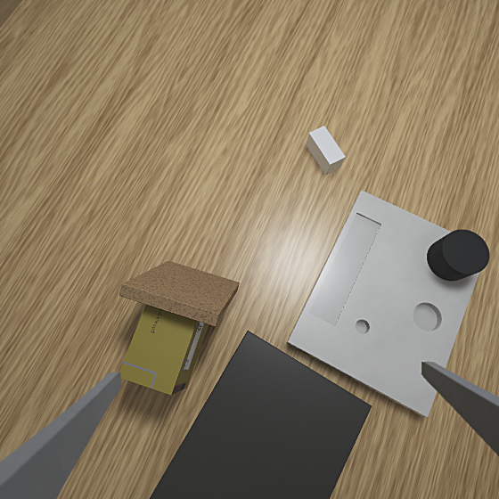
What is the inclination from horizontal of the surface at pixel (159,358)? ~0 degrees
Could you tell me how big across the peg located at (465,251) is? ~4.2 cm
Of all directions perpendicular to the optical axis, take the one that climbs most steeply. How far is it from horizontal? ~17 degrees
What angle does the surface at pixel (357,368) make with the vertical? ~90 degrees
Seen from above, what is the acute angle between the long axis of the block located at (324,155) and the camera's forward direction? ~28 degrees
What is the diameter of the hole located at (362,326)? ~1.3 cm
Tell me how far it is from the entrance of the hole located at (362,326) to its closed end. ~0.9 cm
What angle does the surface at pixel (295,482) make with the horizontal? ~0 degrees
